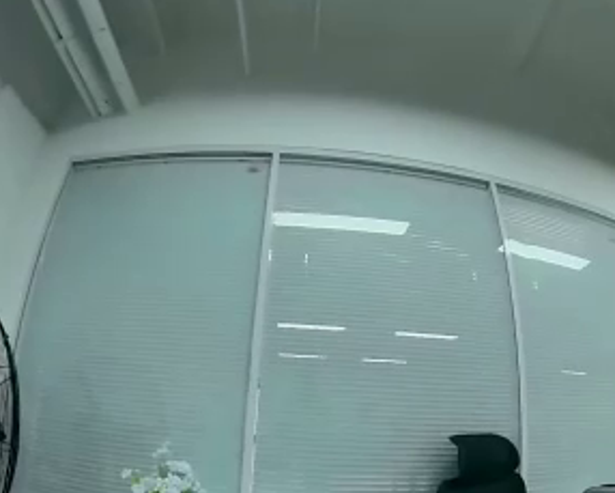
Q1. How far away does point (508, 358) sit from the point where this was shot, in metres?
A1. ~1.189 m

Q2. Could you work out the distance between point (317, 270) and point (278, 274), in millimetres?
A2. ~158 mm

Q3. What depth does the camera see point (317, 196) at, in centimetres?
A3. ~153.2 cm

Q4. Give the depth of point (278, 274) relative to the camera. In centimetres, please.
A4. ~131.6 cm

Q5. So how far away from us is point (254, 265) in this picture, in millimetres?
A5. ~1338 mm

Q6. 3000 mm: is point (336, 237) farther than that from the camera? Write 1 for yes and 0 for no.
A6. 0

